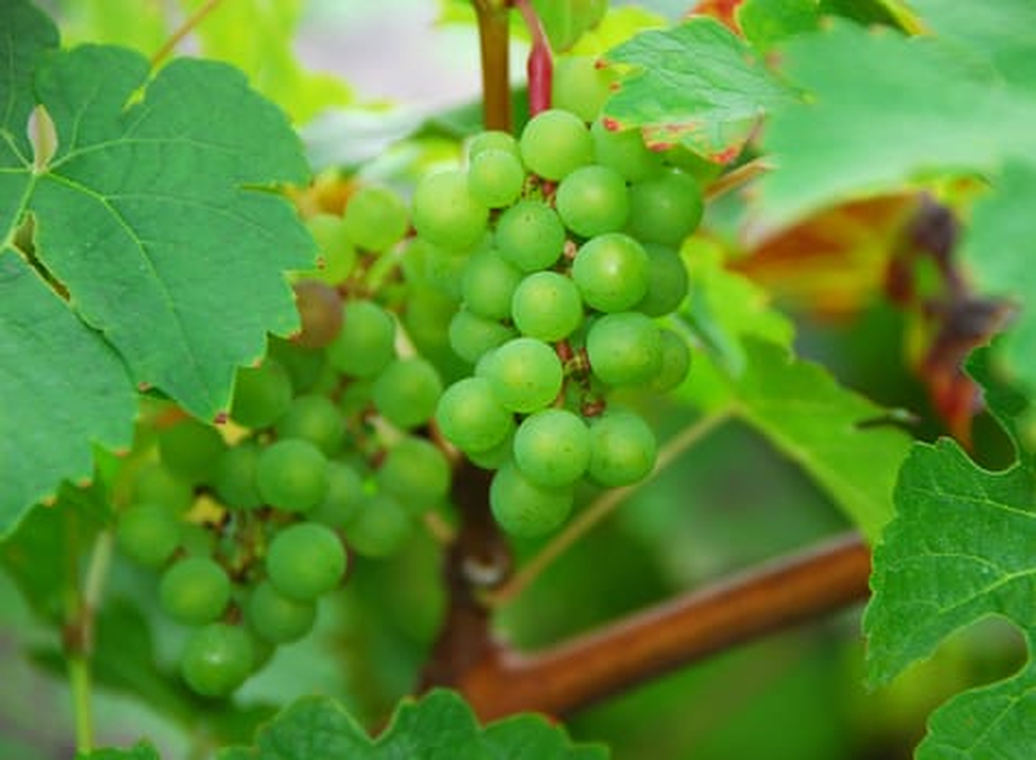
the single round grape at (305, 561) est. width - 0.013 metres
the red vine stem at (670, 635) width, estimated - 0.013 metres
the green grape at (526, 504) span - 0.013 metres
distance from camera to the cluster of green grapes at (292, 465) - 0.408 metres
